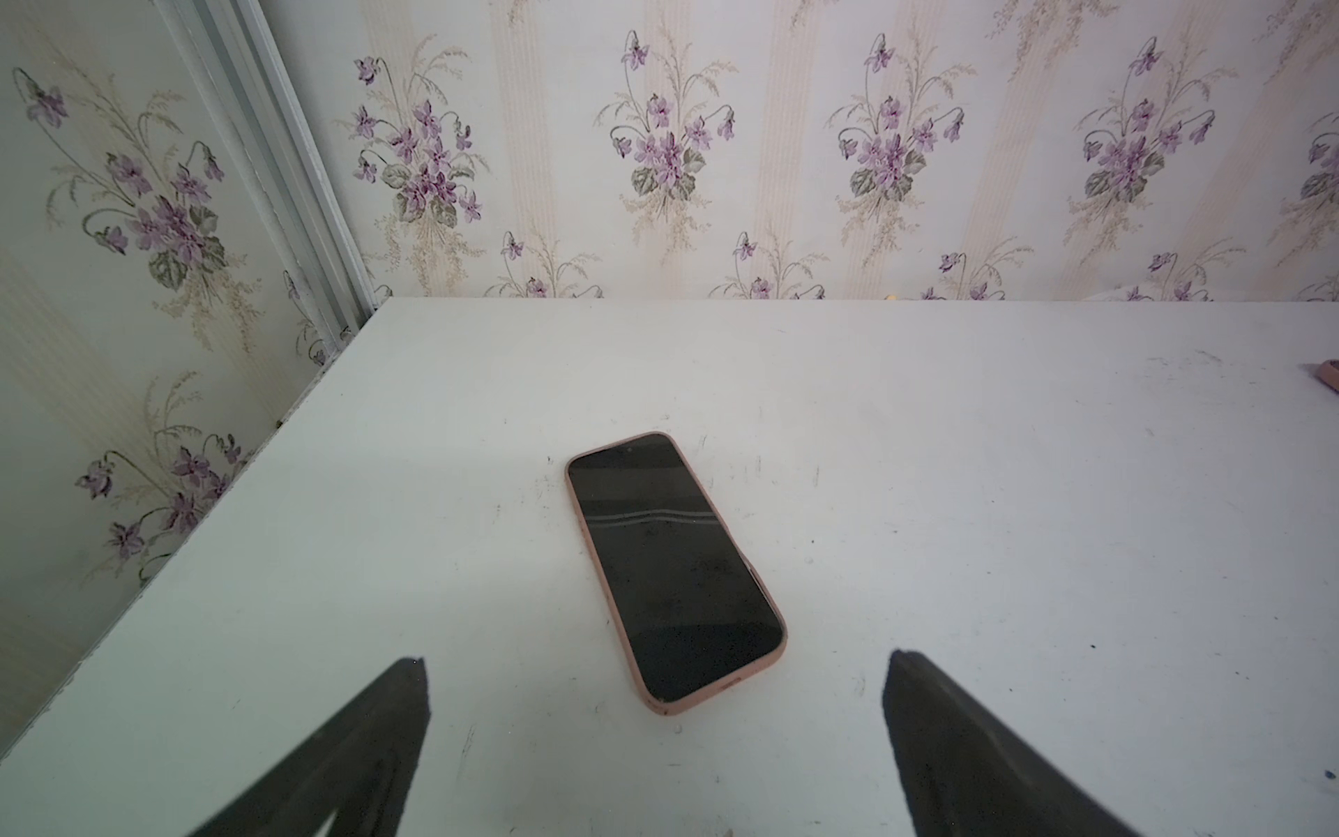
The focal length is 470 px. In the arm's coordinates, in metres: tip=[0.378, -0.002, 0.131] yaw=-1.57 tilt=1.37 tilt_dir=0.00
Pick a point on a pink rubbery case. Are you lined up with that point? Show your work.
Pink rubbery case: pixel (673, 574)
Spot straight below the gripper: below the image
Offset right in the image ≈ 0.004 m
Offset up in the image ≈ 0.097 m
Image right, in the arm's axes = (cos(yaw), sin(yaw)) = (cos(-1.57), sin(-1.57)) = (0.001, -1.000)
Image up, in the arm's axes = (-sin(yaw), cos(yaw)) = (1.000, 0.001)
Move = offset right * image right + offset up * image up = 0.004 * (0.001, -1.000) + 0.097 * (1.000, 0.001) = (0.097, -0.004) m
Target = tip + move = (0.378, -0.002) + (0.097, -0.004) = (0.475, -0.006) m
Length of the move = sqrt(0.097^2 + (-0.004)^2) = 0.097 m
Lined up (within 0.02 m)? 0.097 >= 0.02, so no
